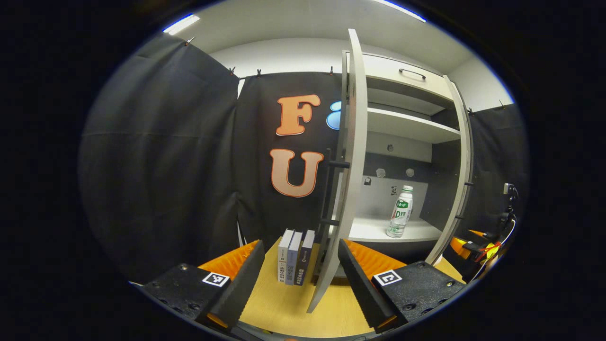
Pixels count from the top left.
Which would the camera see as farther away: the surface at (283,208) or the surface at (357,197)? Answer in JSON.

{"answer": "surface at (283,208)"}

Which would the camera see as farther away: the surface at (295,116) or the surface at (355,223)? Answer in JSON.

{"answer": "surface at (295,116)"}

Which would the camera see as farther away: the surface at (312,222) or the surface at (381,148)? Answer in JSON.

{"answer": "surface at (312,222)"}

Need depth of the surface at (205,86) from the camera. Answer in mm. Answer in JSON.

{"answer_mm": 617}

